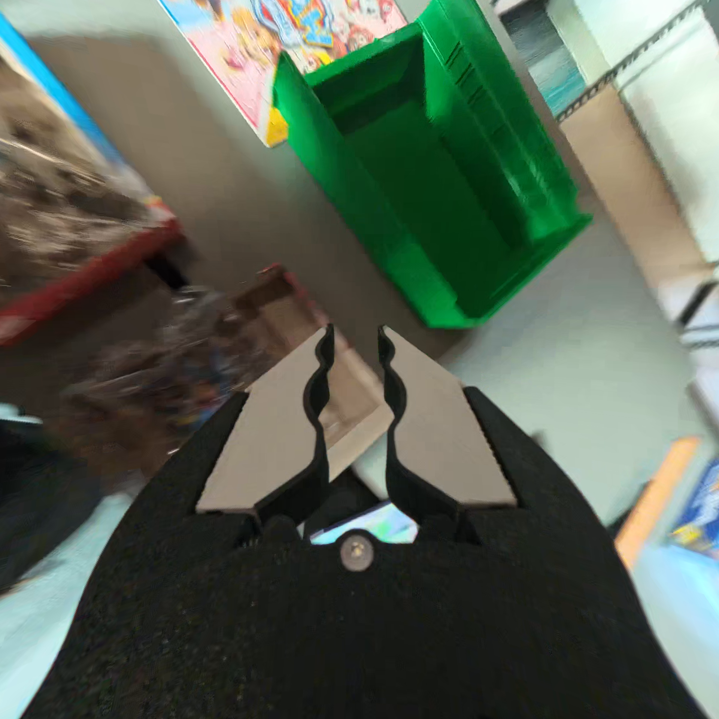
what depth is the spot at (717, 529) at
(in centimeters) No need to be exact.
51

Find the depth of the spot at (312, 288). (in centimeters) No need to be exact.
34

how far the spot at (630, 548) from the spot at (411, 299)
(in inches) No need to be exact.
23

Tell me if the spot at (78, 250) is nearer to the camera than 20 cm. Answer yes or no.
no

